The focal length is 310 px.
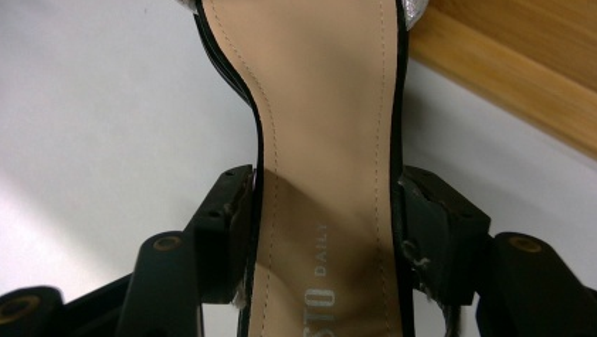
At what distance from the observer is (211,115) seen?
0.158m

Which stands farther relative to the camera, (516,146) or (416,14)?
(516,146)

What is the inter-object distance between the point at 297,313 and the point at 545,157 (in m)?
0.128

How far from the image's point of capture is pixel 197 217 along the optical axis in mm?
73

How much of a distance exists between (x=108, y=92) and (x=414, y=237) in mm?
171

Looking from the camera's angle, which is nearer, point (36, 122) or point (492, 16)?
point (492, 16)

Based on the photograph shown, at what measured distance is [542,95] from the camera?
0.419 feet

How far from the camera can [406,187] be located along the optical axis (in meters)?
0.088

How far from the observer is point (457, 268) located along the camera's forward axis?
71 millimetres

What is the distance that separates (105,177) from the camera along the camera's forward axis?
165 mm

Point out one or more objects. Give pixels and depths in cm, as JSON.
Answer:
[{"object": "tan insole", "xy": [324, 174], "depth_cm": 9.3}]

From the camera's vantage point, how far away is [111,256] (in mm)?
162

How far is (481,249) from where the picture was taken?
0.069 m

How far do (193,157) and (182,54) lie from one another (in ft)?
0.183

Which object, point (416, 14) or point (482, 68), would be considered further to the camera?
point (482, 68)

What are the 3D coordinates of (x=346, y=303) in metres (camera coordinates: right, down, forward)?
(0.013, 0.037, 0.083)

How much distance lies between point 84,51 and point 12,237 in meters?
0.113

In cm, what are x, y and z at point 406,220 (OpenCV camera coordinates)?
(3.1, 1.5, 8.9)
